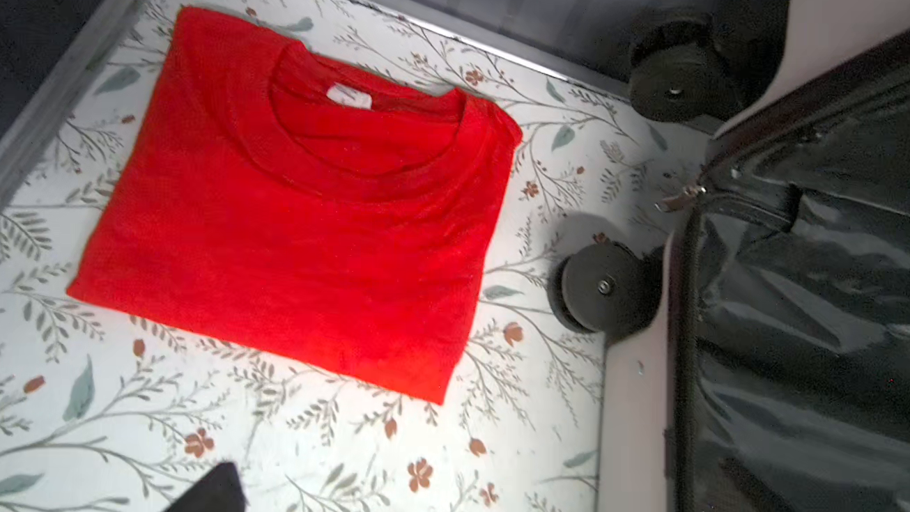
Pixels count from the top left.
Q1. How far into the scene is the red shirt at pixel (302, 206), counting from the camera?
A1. 31.6 cm

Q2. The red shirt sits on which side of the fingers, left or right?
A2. Left

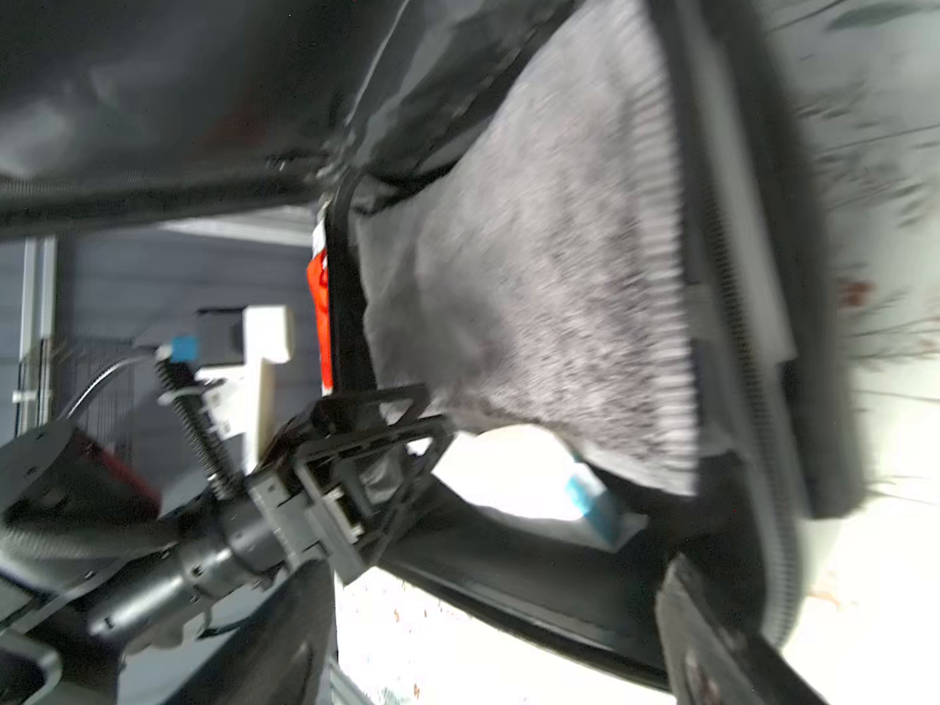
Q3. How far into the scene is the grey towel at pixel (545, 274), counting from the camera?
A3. 24.7 cm

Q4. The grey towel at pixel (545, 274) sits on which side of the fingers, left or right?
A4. Right

